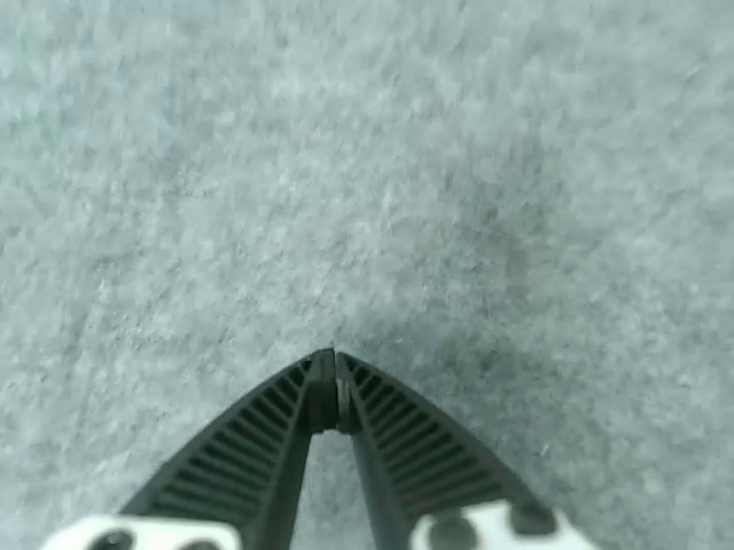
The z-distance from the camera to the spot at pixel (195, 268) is 17.3 cm.
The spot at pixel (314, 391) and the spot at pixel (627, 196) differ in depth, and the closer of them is the spot at pixel (314, 391).
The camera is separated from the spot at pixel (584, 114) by 20.2 cm.
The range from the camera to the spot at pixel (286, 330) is 17.0 cm.
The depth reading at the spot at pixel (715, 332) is 18.0 cm.
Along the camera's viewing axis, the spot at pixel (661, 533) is 16.0 cm out.
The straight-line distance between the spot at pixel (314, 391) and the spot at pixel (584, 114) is 15.6 cm.
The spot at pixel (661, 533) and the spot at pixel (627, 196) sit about 11.4 cm from each other.
